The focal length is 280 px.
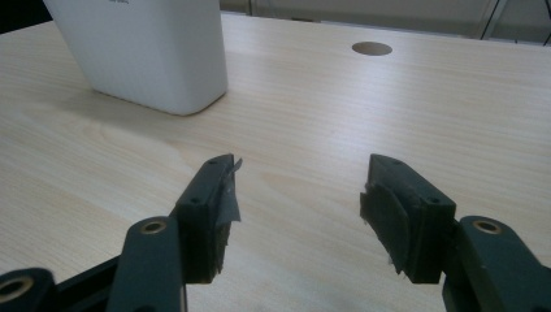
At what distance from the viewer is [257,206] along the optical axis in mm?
169

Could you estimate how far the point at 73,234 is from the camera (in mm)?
158

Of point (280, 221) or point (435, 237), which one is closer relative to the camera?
point (435, 237)

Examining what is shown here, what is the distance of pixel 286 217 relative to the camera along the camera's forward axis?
0.532 ft

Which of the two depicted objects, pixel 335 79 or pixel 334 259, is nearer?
pixel 334 259

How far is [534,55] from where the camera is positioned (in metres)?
0.318

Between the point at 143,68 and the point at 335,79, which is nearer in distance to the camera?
the point at 143,68

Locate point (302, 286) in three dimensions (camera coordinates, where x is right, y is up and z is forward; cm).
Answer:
(1.3, -6.2, 13.2)

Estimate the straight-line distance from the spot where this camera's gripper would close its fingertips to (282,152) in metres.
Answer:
0.093

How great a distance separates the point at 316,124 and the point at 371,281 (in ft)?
0.425

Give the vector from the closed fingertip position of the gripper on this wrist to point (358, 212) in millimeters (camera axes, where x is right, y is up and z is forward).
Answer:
(39, -26, 50)

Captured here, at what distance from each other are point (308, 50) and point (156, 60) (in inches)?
7.82

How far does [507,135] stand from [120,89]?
32.4cm

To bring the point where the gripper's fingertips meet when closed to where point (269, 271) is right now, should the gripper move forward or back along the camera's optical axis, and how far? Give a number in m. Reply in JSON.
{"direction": "forward", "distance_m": 0.026}

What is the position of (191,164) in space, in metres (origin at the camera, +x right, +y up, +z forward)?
(-0.059, -0.006, 0.199)

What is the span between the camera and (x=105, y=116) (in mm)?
250

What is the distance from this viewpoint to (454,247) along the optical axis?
0.067m

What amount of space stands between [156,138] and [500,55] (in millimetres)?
380

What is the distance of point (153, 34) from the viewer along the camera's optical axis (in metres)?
0.197

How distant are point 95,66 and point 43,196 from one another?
13.3 centimetres

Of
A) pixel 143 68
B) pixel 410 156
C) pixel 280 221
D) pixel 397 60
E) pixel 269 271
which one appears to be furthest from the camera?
pixel 397 60

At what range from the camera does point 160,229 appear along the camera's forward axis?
2.56 inches

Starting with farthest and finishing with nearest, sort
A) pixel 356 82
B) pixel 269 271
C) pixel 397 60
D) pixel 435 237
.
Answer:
pixel 397 60 > pixel 356 82 > pixel 269 271 > pixel 435 237

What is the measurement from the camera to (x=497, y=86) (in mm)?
267

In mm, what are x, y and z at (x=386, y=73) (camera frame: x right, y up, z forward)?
(117, 86, 295)

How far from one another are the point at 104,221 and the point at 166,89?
0.368 feet

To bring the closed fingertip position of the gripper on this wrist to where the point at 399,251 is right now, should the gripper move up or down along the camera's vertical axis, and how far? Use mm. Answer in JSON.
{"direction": "down", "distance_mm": 20}
